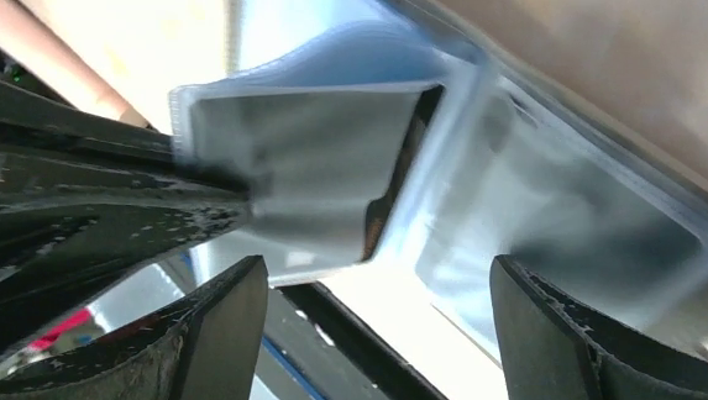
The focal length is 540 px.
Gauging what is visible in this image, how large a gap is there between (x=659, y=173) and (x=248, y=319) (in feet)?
0.319

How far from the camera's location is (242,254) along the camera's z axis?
0.486 ft

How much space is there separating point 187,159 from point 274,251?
0.141 ft

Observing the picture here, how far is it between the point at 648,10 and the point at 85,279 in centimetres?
12.9

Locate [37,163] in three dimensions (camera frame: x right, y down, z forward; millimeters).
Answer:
(-54, -6, 95)

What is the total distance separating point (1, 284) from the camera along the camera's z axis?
0.347 ft

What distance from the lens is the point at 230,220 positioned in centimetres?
13.0

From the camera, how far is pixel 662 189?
0.105m

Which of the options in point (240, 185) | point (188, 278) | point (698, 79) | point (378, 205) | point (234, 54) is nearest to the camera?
point (698, 79)

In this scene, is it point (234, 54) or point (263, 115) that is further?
point (234, 54)

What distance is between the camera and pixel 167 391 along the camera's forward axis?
0.083 meters

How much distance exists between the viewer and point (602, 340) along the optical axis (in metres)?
0.085

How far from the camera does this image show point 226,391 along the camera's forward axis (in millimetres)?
112

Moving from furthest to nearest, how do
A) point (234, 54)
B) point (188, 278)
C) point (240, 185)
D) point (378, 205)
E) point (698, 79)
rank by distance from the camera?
point (188, 278)
point (234, 54)
point (378, 205)
point (240, 185)
point (698, 79)

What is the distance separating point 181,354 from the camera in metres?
0.088

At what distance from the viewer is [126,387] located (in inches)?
2.77

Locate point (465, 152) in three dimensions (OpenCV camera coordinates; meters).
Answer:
(0.029, -0.012, 0.138)

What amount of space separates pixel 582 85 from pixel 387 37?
0.155 feet

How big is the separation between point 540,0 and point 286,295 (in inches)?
8.66

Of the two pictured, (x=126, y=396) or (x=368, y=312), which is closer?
(x=126, y=396)

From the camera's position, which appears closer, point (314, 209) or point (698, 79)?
point (698, 79)

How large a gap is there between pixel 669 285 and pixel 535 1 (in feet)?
0.228

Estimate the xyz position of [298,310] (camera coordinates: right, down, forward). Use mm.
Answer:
(-29, 59, 291)
